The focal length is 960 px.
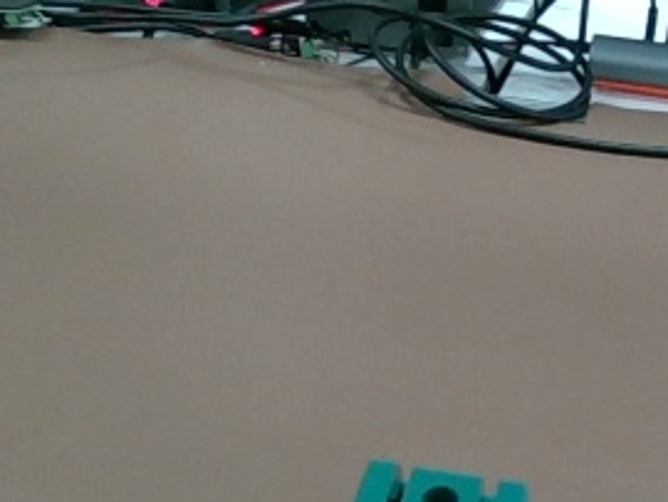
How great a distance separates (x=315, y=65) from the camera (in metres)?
0.659

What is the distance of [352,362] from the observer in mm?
360

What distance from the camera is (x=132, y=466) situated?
313 millimetres

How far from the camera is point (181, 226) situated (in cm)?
45.8

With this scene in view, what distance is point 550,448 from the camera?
314 mm

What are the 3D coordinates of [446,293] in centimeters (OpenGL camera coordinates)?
(4.8, -1.8, -40.3)

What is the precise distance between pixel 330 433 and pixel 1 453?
0.103 m

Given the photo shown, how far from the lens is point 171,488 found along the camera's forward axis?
303 millimetres

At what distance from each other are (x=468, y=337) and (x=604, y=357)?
5.4cm

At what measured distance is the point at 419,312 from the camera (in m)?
0.389

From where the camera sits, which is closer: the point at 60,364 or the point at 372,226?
the point at 60,364

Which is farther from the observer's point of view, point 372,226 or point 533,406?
point 372,226

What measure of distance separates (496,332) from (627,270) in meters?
0.083

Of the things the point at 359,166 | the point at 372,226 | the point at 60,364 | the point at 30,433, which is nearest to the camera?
the point at 30,433

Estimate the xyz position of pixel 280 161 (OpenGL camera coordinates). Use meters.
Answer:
(-0.026, 0.046, -0.522)

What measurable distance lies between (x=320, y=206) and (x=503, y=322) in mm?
128

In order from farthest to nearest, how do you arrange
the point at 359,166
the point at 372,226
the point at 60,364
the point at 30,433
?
the point at 359,166 → the point at 372,226 → the point at 60,364 → the point at 30,433

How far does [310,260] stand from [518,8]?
488 mm

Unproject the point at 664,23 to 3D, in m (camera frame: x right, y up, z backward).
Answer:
(0.243, 0.169, -0.691)

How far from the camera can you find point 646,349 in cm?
36.5

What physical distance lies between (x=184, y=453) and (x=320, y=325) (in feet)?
0.284

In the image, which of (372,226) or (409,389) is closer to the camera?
(409,389)

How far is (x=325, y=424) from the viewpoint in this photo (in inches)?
12.96
